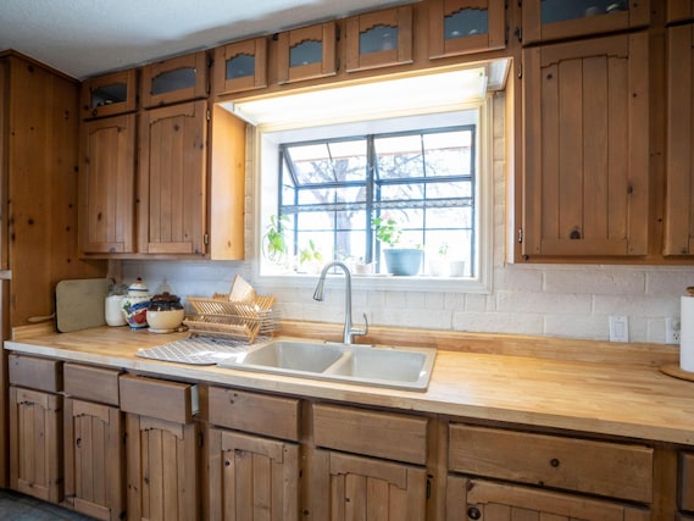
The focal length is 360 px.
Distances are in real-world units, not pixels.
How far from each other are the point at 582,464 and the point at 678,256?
79 centimetres

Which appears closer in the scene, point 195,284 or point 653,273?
point 653,273

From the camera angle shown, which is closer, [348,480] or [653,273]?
[348,480]

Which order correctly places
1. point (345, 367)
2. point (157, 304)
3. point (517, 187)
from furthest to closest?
point (157, 304) > point (345, 367) > point (517, 187)

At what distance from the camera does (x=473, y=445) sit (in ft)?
3.62

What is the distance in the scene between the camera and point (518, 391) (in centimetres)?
120

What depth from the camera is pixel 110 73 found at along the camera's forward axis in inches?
82.0

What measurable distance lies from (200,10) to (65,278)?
1677 mm

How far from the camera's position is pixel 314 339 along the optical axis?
1.90 m

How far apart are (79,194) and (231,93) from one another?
3.91 feet

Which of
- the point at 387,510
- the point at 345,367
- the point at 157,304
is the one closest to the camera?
the point at 387,510

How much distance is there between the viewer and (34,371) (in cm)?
176

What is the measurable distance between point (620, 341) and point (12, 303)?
2.94 metres

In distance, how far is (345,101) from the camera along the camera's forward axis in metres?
1.84

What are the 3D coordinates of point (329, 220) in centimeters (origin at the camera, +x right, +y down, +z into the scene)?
(-11, -26, 227)

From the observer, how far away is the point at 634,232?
126 cm

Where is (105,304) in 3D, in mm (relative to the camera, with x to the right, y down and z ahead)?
(-1546, 281, 2250)

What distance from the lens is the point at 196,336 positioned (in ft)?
6.32

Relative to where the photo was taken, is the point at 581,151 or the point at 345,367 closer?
the point at 581,151

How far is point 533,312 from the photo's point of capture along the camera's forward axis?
65.4 inches

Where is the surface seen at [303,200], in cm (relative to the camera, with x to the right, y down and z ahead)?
(-29, -40, 235)

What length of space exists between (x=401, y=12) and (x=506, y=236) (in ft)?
3.47

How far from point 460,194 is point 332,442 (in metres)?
1.47
